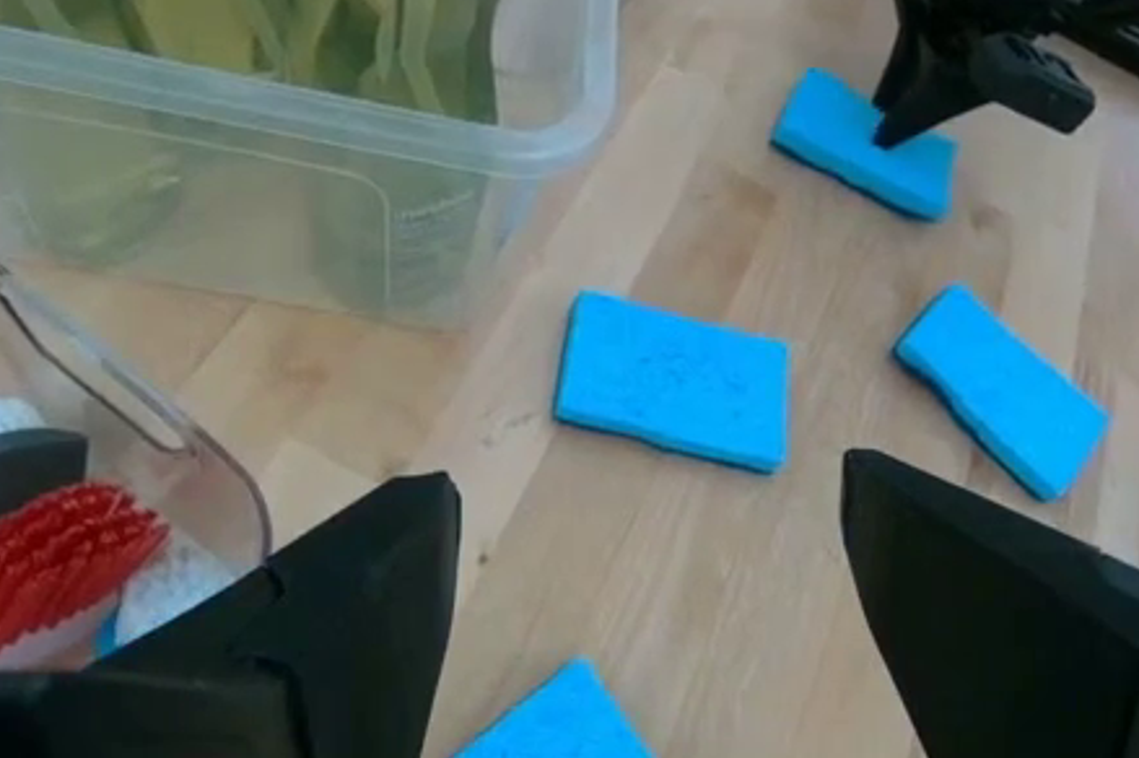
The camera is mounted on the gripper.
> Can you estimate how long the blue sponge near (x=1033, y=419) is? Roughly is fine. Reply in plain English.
From one end to the other, the blue sponge near (x=1033, y=419) is roughly 105 mm.
